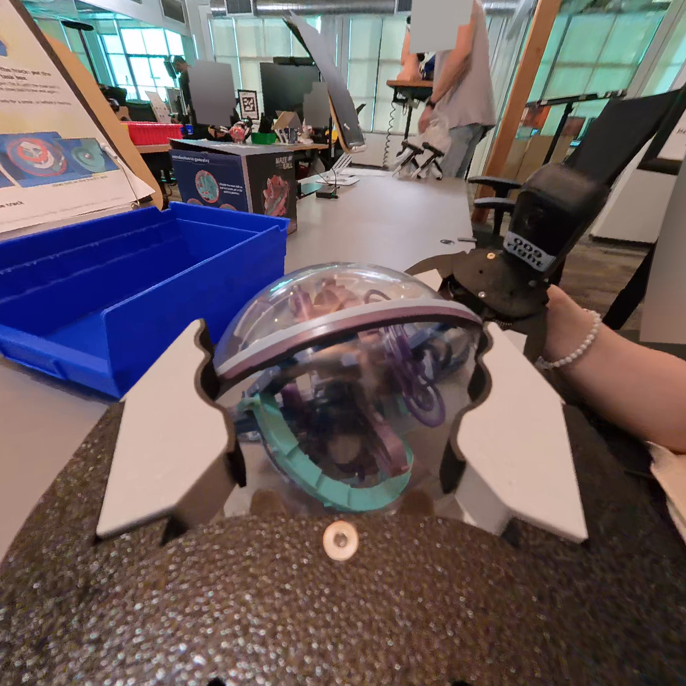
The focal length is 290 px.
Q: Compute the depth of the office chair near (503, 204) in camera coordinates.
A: 0.92 metres
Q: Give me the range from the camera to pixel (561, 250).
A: 0.19 metres
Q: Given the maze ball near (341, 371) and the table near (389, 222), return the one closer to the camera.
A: The maze ball
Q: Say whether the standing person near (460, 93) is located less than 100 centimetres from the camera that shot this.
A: No
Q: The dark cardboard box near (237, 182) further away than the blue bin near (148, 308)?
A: Yes
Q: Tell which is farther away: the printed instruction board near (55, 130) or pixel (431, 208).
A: Pixel (431, 208)
